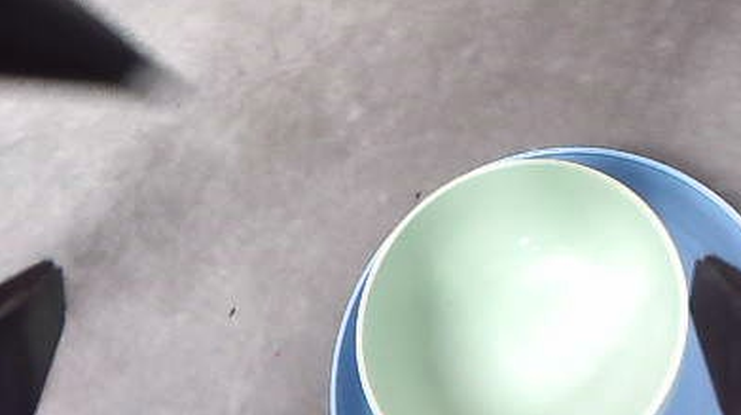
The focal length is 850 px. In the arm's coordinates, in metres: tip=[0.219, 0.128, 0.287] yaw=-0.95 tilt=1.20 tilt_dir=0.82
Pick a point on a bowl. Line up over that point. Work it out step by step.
Bowl: at (524, 321)
Spot straight below the gripper: below the picture
Error right in the picture ≈ -0.052 m
Error up in the picture ≈ 0.129 m
Picture right, in the arm's axes = (cos(yaw), sin(yaw)) = (cos(-0.95), sin(-0.95)) = (0.582, -0.813)
Picture up, in the arm's axes = (-sin(yaw), cos(yaw)) = (0.813, 0.582)
Move = error right × picture right + error up × picture up = -0.052 × (0.582, -0.813) + 0.129 × (0.813, 0.582) = (0.075, 0.117) m
Target = tip + move = (0.219, 0.128) + (0.075, 0.117) = (0.294, 0.245) m
Length of the move = √(0.075² + 0.117²) = 0.139 m
Lined up before moving (within 0.02 m)? 0.139 ≥ 0.02, so no
